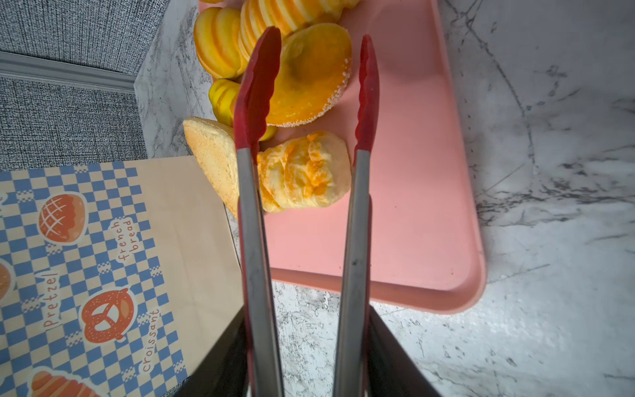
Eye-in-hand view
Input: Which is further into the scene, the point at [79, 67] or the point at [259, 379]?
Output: the point at [79, 67]
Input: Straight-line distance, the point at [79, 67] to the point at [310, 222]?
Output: 786 millimetres
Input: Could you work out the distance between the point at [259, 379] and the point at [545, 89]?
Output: 183 millimetres
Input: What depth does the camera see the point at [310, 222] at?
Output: 239 millimetres
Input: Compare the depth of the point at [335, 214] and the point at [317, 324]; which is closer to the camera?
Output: the point at [335, 214]
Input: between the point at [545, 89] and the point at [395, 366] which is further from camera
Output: the point at [545, 89]
